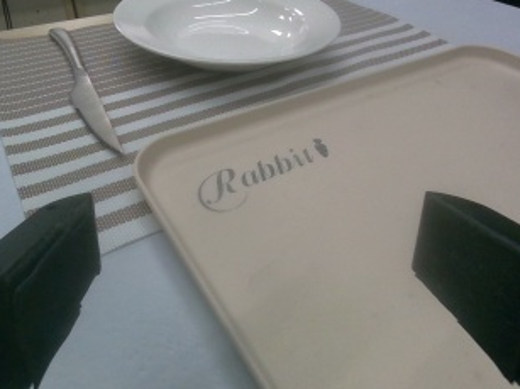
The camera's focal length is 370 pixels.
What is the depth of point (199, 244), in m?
0.193
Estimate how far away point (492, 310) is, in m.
0.071
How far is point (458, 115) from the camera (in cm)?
29.1
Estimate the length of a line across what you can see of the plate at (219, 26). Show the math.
Real size: about 19.8 cm
Edge pixels: (117, 27), (339, 27)
Apparent size = 339 - 117 = 222 px
